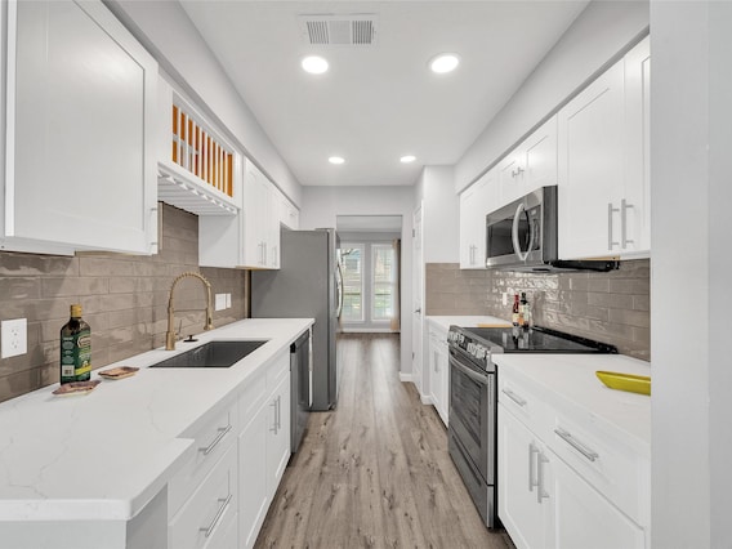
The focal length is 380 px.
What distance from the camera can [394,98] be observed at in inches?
98.4

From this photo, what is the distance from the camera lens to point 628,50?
144 cm

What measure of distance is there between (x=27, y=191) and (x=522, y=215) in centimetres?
215

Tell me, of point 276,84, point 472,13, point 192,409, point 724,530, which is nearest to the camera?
point 724,530

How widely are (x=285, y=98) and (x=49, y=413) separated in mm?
2163

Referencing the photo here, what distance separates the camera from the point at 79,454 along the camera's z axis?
78 centimetres

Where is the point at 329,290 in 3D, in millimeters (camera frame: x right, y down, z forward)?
(-352, 154, 3598)

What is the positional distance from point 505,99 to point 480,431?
2.09 meters

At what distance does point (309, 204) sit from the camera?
4816 mm

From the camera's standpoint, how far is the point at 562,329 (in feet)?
7.92

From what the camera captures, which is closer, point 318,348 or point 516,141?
point 516,141

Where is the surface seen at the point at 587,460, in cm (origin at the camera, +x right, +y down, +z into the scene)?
(69, 58, 118)

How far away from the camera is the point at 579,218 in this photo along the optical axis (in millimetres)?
1740

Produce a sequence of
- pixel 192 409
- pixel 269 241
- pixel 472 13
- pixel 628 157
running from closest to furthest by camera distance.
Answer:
1. pixel 192 409
2. pixel 628 157
3. pixel 472 13
4. pixel 269 241

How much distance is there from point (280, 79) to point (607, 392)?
2.27 meters

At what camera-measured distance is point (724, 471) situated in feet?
1.97

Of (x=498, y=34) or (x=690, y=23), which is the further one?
(x=498, y=34)

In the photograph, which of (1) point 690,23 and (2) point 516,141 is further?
(2) point 516,141

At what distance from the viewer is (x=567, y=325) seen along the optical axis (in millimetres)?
2352

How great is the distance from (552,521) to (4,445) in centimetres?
166

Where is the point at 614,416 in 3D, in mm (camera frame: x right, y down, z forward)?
(714, 410, 1095)

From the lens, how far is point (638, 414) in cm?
112

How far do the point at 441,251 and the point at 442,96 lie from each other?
176cm
